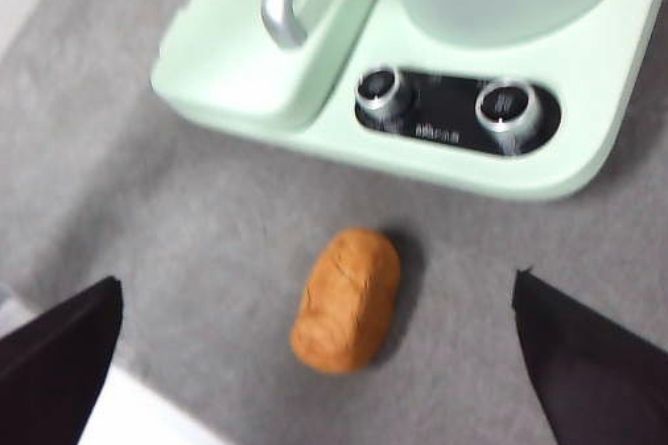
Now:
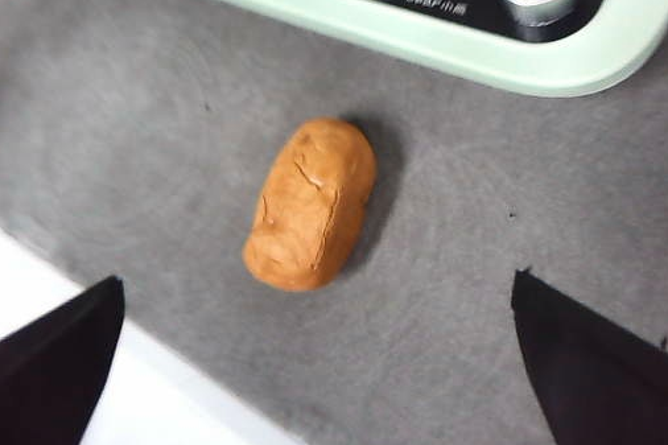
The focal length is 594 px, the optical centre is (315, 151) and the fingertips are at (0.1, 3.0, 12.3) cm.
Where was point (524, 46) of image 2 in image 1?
[504, 160]
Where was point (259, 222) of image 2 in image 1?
[304, 309]
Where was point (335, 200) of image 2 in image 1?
[365, 288]
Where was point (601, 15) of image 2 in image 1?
[558, 134]
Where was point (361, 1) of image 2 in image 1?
[383, 137]
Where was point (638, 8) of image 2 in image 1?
[585, 129]
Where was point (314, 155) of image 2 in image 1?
[348, 253]
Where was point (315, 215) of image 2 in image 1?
[349, 301]
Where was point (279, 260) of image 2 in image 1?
[319, 341]
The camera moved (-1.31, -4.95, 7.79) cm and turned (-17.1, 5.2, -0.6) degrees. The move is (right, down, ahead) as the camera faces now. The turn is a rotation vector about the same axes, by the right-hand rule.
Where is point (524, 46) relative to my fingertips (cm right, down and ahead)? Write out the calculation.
In image 1: (504, 160)
Lens distortion: small
Corrected for the turn = (504, 160) rotated by (17.1, -5.2, 0.6) degrees = (453, -18)
Disparity in x = 453 − 524 = -71 px
Pixels from centre = 453 − 315 = 138 px
Depth = (focal length × move right − pixels from centre × move ahead) ÷ disparity = (594 × (-1.31) − 138 × 7.79) ÷ (-71) = (-778.14 − 1075.02) ÷ (-71) = -1853.16 ÷ (-71) = 26.1 cm
Right of the camera = (x − centre x) × depth ÷ focal length = (524 − 315) × 26.1 ÷ 594 = 9.2 cm
Down from the camera = (y − centre y) × depth ÷ focal length = (46 − 151) × 26.1 ÷ 594 = -4.6 cm
Offset = (right, down, depth) − fingertips = (9.2, -4.6, 26.1) − (0.1, 3.0, 12.3) = (9.1, -7.6, 13.8) cm
Between the fingers? no
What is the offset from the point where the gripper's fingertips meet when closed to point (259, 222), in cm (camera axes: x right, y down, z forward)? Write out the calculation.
In image 1: (304, 309)
Lens distortion: small
Corrected for the turn = (304, 309) rotated by (17.1, -5.2, 0.6) degrees = (250, 128)
Disparity in y = 128 − 222 = -94 px
Pixels from centre = 128 − 151 = -23 px
Depth = (focal length × move down − pixels from centre × move ahead) ÷ disparity = (594 × (-4.95) − (-23) × 7.79) ÷ (-94) = (-2940.3 − (-179.17)) ÷ (-94) = -2761.13 ÷ (-94) = 29.4 cm
Right of the camera = (x − centre x) × depth ÷ focal length = (259 − 315) × 29.4 ÷ 594 = -2.8 cm
Down from the camera = (y − centre y) × depth ÷ focal length = (222 − 151) × 29.4 ÷ 594 = 3.5 cm
Offset = (right, down, depth) − fingertips = (-2.8, 3.5, 29.4) − (0.1, 3.0, 12.3) = (-2.9, 0.5, 17.1) cm
Between the fingers? no
